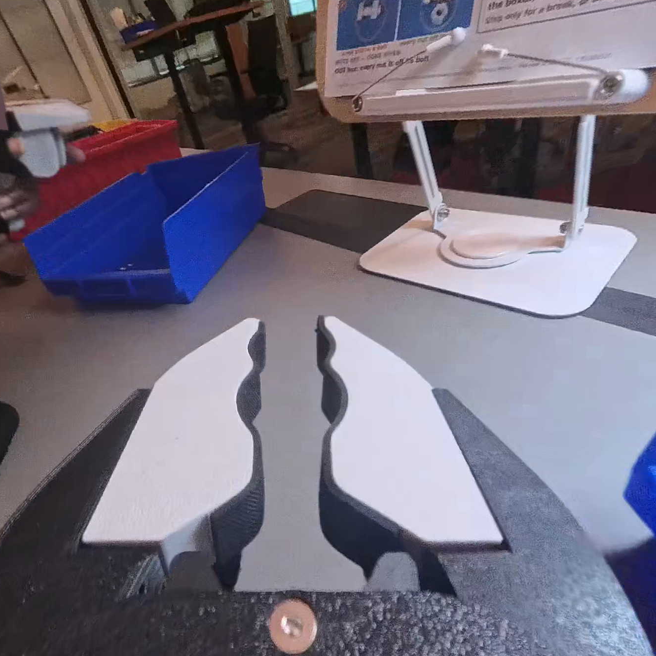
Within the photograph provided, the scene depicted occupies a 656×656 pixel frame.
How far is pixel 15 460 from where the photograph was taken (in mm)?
305

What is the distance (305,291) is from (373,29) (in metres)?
0.239

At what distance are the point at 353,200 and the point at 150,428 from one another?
59.7cm

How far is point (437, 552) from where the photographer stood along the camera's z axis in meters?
0.062

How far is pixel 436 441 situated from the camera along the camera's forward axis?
0.270 ft

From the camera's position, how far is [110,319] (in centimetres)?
46.9

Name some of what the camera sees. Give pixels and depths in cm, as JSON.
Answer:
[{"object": "bench", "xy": [486, 387], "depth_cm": 29.2}]

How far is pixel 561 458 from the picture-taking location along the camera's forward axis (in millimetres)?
241

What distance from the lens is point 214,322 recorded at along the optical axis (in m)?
0.424

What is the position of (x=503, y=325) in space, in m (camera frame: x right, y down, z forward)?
(0.142, -0.001, 0.342)

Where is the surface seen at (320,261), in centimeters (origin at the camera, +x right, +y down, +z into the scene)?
(-1.3, -8.1, 49.2)

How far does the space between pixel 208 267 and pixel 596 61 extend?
0.398 meters

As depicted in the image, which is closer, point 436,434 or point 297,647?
point 297,647

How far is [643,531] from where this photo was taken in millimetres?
204

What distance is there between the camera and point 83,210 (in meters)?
0.537

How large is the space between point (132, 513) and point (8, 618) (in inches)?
0.77
